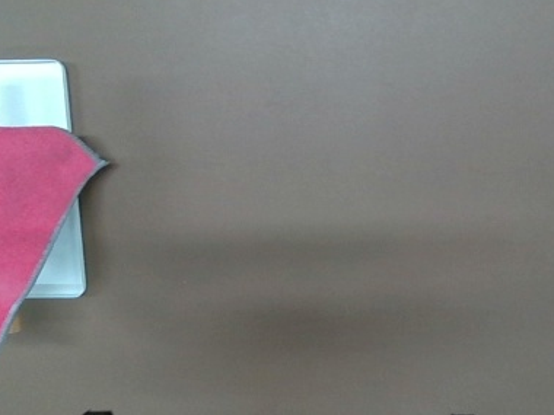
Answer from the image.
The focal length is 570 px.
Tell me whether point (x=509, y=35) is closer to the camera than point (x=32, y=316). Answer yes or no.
Yes
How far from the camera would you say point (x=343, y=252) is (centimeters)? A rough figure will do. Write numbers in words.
Fifty-seven centimetres
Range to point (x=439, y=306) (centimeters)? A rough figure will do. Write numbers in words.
Fifty-seven centimetres
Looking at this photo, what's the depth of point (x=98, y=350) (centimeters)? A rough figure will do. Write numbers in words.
Sixty-two centimetres
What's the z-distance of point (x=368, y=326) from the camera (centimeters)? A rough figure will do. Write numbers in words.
Fifty-eight centimetres
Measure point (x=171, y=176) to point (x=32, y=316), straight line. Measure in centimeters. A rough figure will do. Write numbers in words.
Twenty-two centimetres
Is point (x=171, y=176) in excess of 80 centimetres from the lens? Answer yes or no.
No
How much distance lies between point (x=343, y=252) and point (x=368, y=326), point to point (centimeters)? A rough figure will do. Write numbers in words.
Eight centimetres
